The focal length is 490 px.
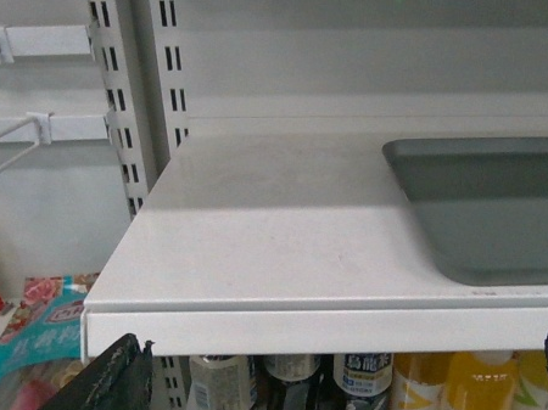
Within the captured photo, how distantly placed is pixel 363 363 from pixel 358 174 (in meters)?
0.193

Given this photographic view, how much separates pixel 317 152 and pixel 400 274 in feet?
0.850

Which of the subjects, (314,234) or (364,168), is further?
(364,168)

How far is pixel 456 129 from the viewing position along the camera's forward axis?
24.46 inches

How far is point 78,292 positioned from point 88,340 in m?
0.397

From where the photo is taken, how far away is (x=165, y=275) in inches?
14.22

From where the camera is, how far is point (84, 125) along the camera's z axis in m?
0.628

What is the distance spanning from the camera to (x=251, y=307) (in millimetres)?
328

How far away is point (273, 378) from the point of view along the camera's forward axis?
525 millimetres

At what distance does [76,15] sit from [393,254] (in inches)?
17.92

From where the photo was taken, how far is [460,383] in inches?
18.12

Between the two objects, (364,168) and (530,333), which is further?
(364,168)

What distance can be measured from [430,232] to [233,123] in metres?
0.335

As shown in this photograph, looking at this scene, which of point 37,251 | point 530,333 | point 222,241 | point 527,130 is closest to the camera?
point 530,333

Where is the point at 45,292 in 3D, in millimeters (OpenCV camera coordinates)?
(-326, 126, 708)

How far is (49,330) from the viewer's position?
0.614 m

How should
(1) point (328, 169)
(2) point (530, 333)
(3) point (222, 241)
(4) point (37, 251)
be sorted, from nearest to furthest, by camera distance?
(2) point (530, 333) < (3) point (222, 241) < (1) point (328, 169) < (4) point (37, 251)

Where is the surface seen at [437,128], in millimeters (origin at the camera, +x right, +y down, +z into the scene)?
(208, -98, 621)

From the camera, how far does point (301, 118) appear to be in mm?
627

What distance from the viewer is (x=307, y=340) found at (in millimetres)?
315

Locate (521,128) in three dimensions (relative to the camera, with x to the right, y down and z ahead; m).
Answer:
(0.316, -0.099, 0.617)

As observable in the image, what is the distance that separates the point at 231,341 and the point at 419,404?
299mm

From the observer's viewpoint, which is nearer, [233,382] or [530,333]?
[530,333]
